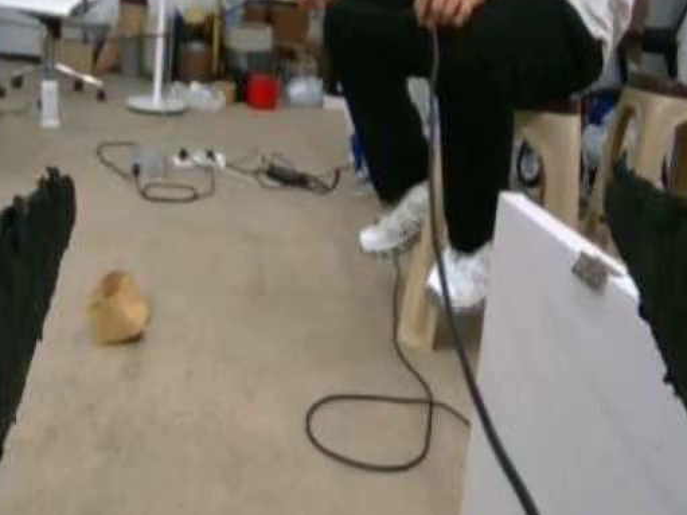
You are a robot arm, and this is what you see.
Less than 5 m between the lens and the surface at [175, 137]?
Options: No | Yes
Yes
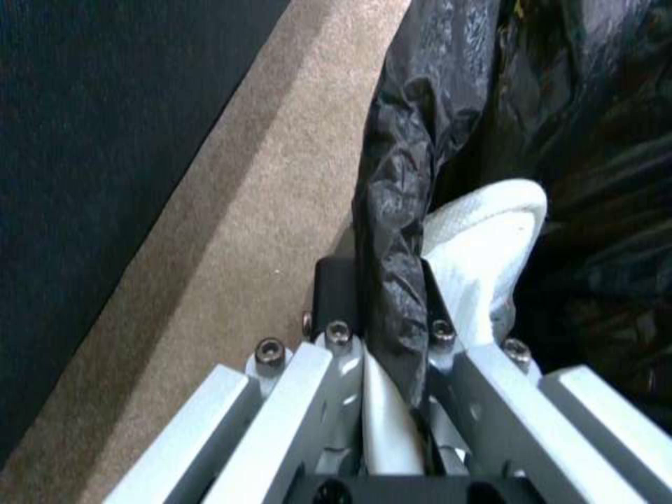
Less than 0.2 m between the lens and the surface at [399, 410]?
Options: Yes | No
Yes
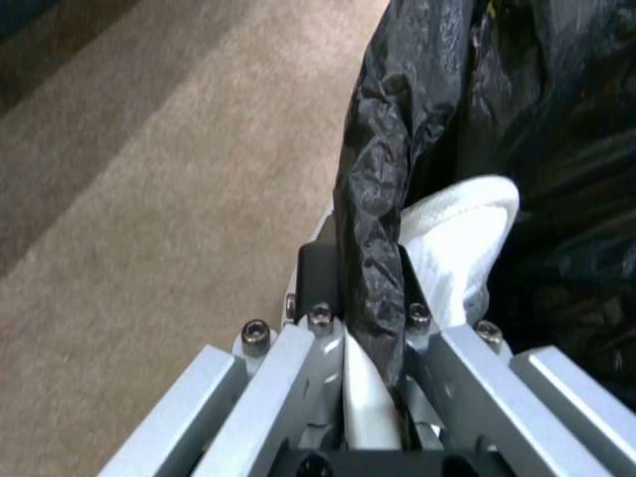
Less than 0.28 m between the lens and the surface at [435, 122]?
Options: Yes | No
Yes
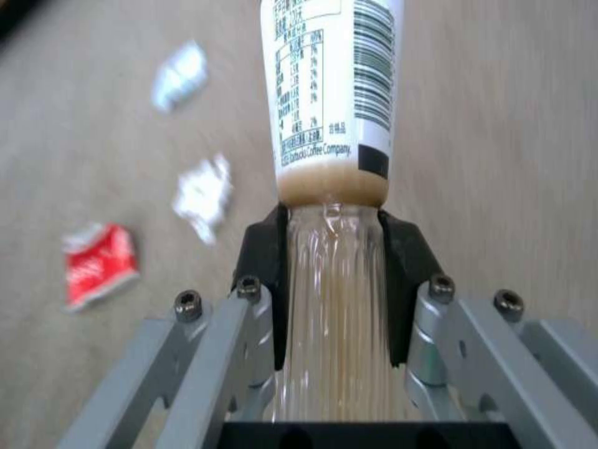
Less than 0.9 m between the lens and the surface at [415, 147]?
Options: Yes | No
Yes
